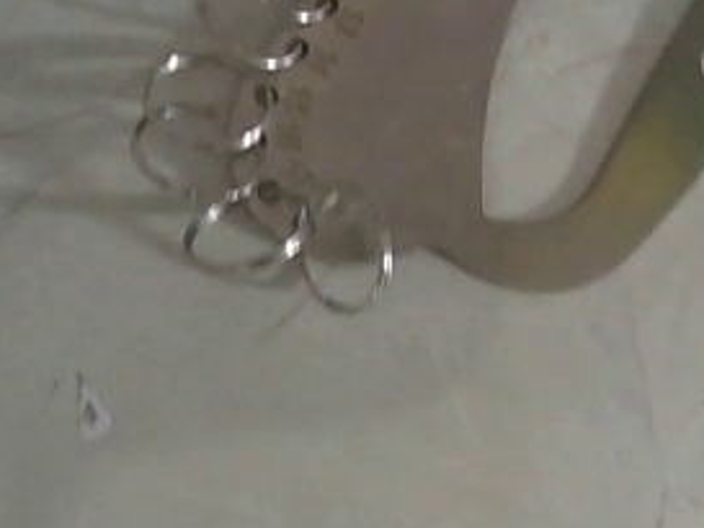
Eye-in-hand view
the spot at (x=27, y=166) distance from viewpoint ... 18.5 centimeters
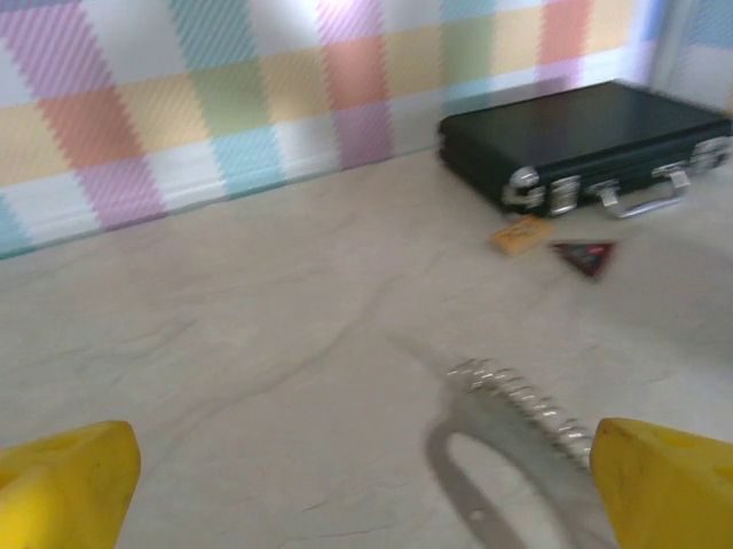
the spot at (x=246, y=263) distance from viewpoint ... 50.0 centimeters
